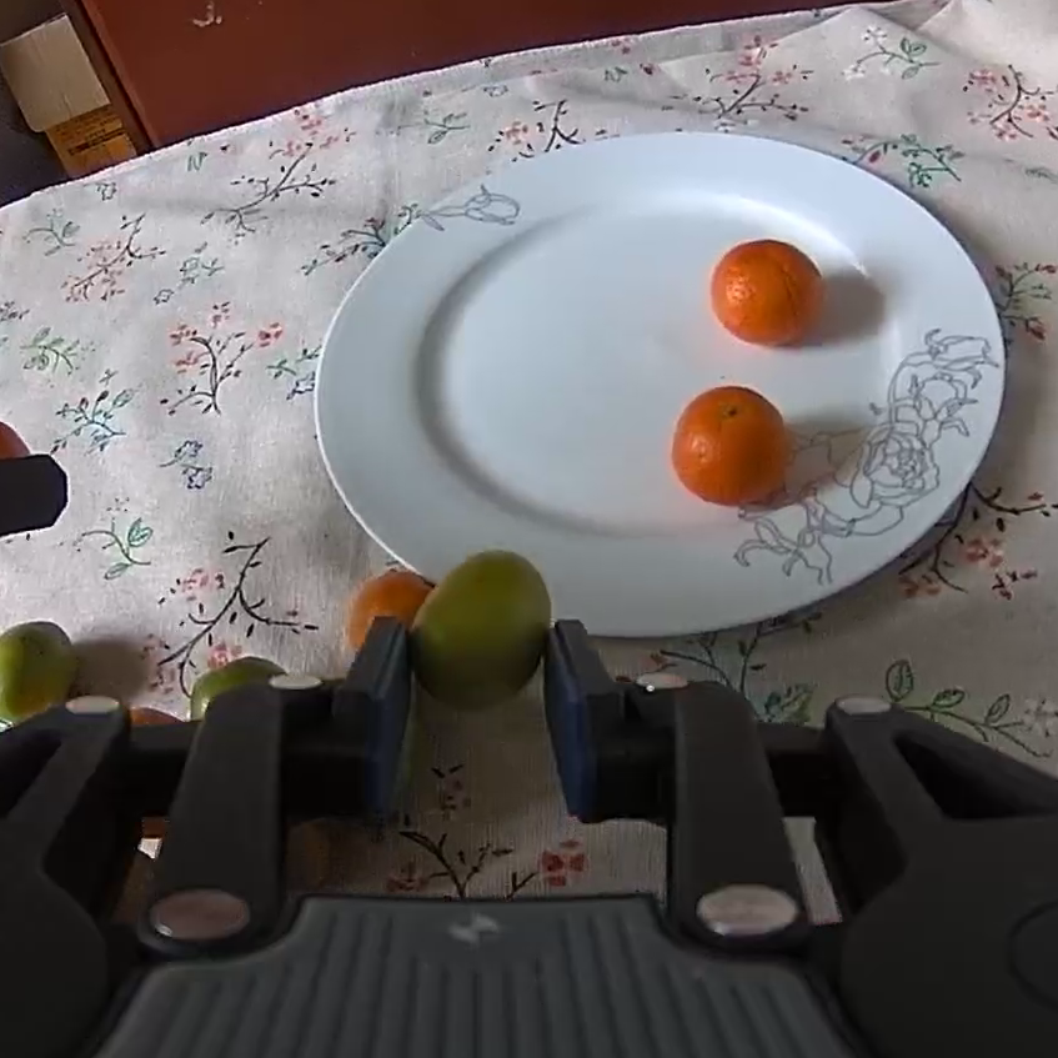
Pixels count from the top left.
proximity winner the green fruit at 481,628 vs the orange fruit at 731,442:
green fruit
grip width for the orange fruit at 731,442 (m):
0.03
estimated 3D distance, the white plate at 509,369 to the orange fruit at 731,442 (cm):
9
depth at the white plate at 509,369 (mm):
284
